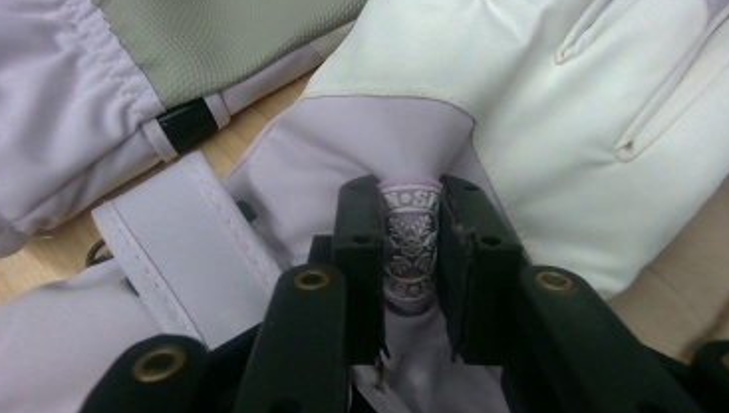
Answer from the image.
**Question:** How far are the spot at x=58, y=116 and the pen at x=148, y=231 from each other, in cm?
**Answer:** I'd need a view that shows the pen, and this one doesn't.

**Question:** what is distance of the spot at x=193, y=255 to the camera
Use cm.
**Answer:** around 9.2 centimetres

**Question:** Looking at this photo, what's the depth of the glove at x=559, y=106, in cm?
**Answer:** around 11.1 centimetres

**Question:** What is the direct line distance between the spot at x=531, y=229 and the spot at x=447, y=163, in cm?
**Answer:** around 2.9 centimetres

